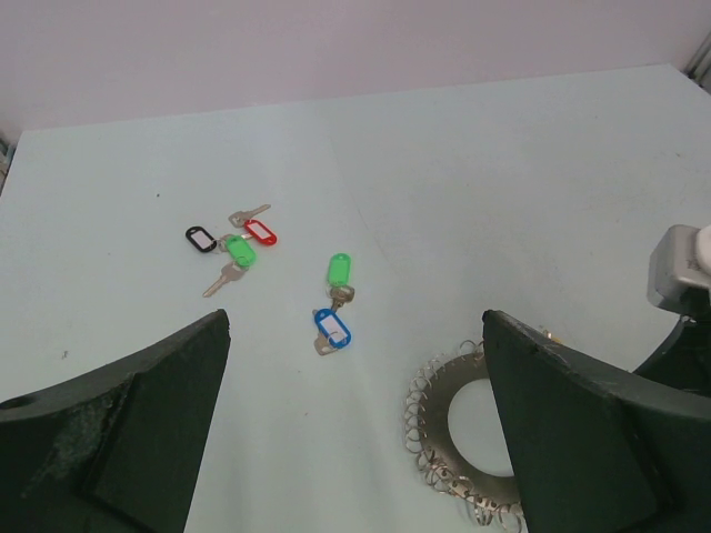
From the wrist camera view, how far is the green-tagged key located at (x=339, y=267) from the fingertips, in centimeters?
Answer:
33.8
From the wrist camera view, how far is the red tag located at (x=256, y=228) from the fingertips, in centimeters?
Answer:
39.0
